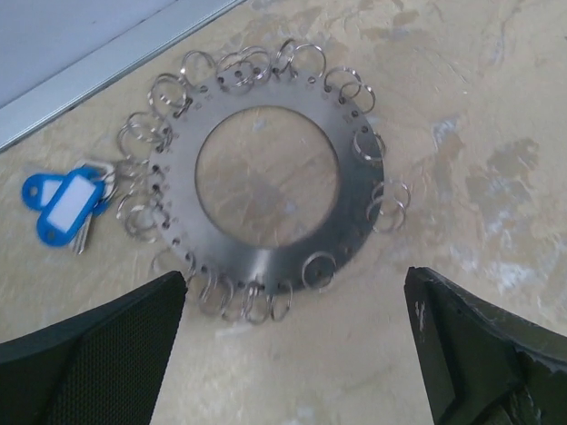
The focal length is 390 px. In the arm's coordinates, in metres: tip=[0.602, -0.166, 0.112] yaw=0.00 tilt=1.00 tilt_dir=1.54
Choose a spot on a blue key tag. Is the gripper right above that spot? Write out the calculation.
Blue key tag: at (75, 198)
Going straight down, the gripper lands at: (297, 273)
Error right in the image ≈ -0.124 m
Error up in the image ≈ 0.040 m
Image right, in the arm's axes = (cos(yaw), sin(yaw)) = (cos(0.00), sin(0.00)) = (1.000, 0.000)
Image up, in the arm's axes = (-sin(yaw), cos(yaw)) = (0.000, 1.000)
Move = error right × image right + error up × image up = -0.124 × (1.000, 0.000) + 0.040 × (0.000, 1.000) = (-0.124, 0.040) m
New position = tip + move = (0.602, -0.166) + (-0.124, 0.040) = (0.478, -0.126) m
Distance to move = √((-0.124)² + 0.040²) = 0.130 m
Lined up (within 0.02 m)? 0.130 ≥ 0.02, so no
